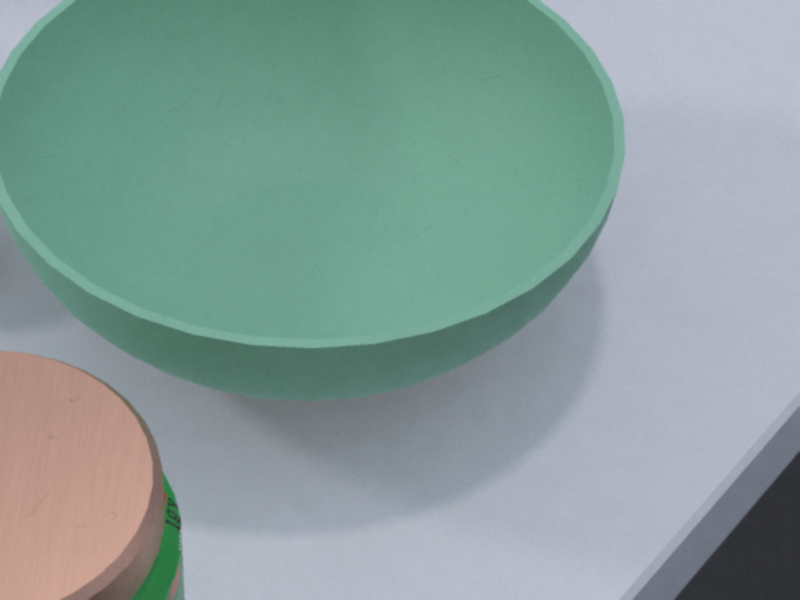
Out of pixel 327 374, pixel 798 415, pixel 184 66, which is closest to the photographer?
pixel 327 374

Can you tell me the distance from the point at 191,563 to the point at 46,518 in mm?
123

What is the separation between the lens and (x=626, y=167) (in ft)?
2.359

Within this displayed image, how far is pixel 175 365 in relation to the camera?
598mm

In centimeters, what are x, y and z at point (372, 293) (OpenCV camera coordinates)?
(-0.8, -0.2, 67.0)

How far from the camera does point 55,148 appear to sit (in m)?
0.672

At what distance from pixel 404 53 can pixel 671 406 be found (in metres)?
0.143

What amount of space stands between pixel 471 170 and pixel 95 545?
25.0 centimetres

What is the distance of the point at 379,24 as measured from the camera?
0.712 meters

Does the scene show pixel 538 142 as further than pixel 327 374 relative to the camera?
Yes

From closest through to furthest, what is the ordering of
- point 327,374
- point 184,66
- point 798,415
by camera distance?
point 327,374, point 798,415, point 184,66

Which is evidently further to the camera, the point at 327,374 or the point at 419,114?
the point at 419,114

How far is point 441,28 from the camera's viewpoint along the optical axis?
2.314ft

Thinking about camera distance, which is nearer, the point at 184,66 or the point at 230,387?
the point at 230,387

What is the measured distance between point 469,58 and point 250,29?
6.8 centimetres

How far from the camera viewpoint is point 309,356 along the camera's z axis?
0.581 meters

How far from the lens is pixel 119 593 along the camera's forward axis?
0.479 meters

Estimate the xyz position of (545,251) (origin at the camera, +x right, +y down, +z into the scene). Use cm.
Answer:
(4.1, -1.4, 65.8)

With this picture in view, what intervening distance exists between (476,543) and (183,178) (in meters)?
0.158

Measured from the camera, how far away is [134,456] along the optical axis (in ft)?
1.627

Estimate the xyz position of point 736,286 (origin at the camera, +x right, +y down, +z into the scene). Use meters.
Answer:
(0.098, -0.004, 0.683)

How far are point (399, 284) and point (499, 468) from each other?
2.82 inches

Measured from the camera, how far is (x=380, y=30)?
0.712m
